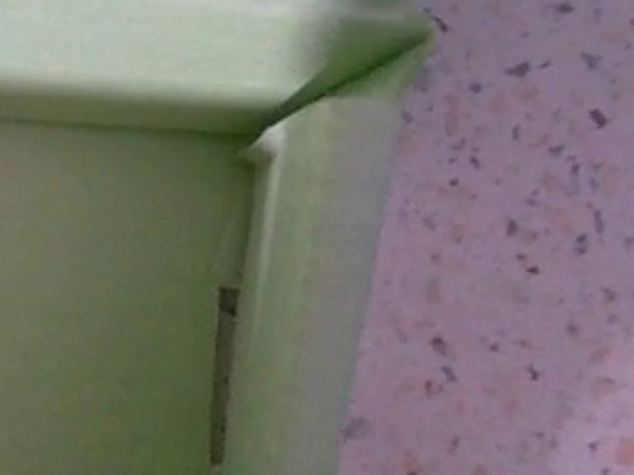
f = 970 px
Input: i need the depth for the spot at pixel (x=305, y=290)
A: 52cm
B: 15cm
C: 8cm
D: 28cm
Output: C: 8cm
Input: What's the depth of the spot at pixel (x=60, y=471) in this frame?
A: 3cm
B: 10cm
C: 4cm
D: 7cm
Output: B: 10cm
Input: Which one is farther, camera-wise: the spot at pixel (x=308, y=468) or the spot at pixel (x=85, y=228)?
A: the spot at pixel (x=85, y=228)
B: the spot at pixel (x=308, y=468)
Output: A: the spot at pixel (x=85, y=228)
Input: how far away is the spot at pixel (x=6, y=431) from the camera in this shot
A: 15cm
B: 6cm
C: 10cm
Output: C: 10cm
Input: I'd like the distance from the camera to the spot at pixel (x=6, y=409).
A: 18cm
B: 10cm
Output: B: 10cm
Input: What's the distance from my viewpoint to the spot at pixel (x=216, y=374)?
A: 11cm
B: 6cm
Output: A: 11cm
